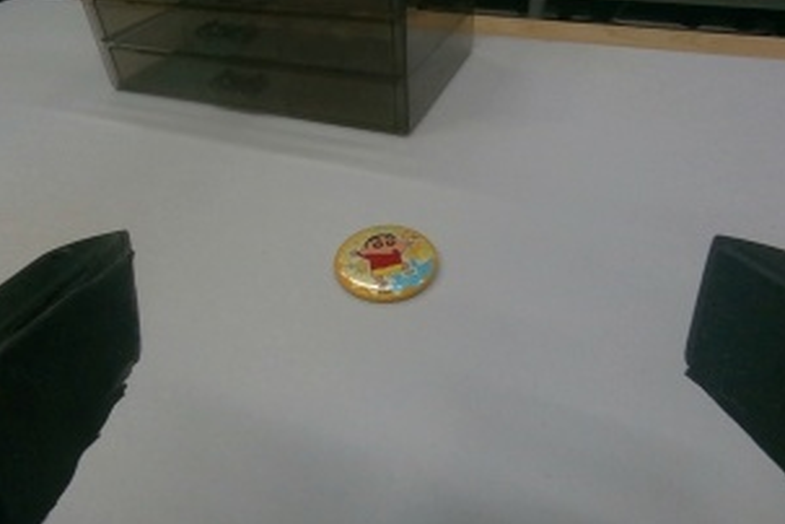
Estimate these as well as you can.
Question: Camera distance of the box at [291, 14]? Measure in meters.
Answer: approximately 0.314 meters

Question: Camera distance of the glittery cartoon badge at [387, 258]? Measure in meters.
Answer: approximately 0.242 meters

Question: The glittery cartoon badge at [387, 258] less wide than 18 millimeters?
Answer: no

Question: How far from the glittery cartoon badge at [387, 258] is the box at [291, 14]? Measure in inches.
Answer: approximately 6.2 inches

